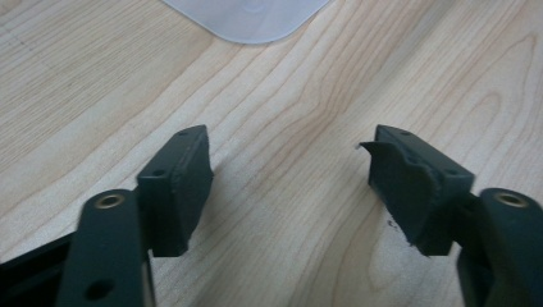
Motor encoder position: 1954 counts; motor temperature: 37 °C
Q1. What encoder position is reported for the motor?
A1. The reported motor encoder position is 1954 counts.

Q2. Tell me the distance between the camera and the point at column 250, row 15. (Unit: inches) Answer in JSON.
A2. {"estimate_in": 5.7}

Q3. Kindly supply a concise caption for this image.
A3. Open dark gripper above a pale wooden surface

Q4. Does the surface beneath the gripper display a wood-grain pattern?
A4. Yes, it does.

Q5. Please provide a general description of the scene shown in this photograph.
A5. Two dark gripper fingers extend from the lower left and lower right over a pale surface with a visible wood grain. The space between the fingers is empty. A smooth, pale grey or translucent object with rounded corners is partly visible at the top edge.

